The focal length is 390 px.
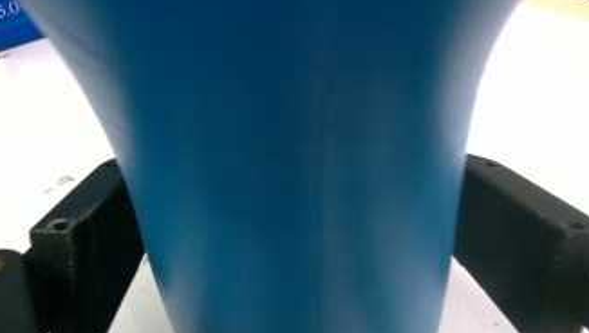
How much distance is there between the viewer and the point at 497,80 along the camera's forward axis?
0.791ft

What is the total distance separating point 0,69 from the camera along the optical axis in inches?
11.25

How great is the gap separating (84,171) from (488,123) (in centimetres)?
21.6

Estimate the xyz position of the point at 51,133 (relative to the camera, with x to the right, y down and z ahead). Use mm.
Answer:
(-149, -20, 226)

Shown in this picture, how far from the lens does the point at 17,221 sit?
178 millimetres

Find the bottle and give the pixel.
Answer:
(291, 116)

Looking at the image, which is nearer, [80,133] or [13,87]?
[80,133]

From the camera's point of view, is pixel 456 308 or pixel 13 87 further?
pixel 13 87

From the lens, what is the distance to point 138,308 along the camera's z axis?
0.146 m

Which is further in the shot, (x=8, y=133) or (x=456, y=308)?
(x=8, y=133)

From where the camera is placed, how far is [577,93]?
0.750 feet

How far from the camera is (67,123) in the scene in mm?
232

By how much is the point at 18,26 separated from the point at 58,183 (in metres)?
0.200

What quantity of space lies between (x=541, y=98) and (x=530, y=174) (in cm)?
6.3

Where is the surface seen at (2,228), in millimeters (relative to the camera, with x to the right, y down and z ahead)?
(-139, 30, 175)

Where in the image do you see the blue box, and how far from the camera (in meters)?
(2,17), 0.294 meters

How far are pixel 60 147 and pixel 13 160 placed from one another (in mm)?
27

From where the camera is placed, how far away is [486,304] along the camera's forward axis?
14.6 cm

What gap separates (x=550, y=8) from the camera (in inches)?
13.14
